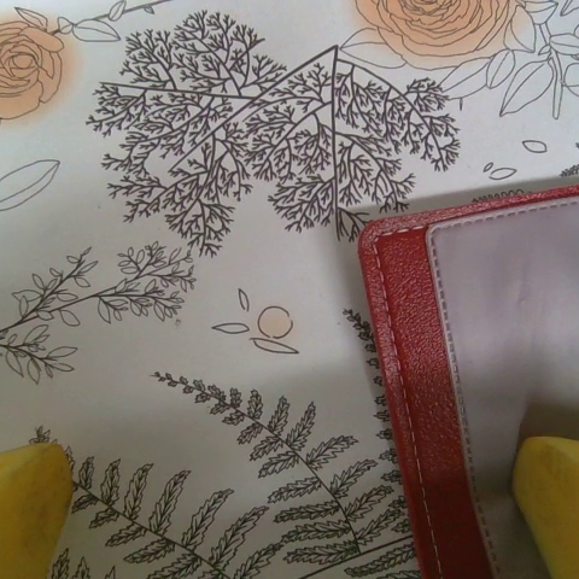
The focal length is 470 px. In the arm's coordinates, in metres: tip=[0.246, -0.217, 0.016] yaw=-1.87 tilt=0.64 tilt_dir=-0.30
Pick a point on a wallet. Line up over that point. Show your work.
Wallet: pixel (522, 310)
Where the gripper would land: (301, 458)
Gap right in the image ~ 0.045 m
Gap up in the image ~ 0.030 m
Image right, in the arm's axes = (cos(yaw), sin(yaw)) = (cos(-1.87), sin(-1.87)) = (-0.295, -0.956)
Image up, in the arm's axes = (-sin(yaw), cos(yaw)) = (0.956, -0.295)
Move = gap right * image right + gap up * image up = 0.045 * (-0.295, -0.956) + 0.030 * (0.956, -0.295) = (0.015, -0.052) m
Target = tip + move = (0.246, -0.217) + (0.015, -0.052) = (0.261, -0.269) m
Length of the move = sqrt(0.015**2 + (-0.052)**2) = 0.054 m
Lined up to begin with (within 0.02 m)? 0.054 >= 0.02, so no
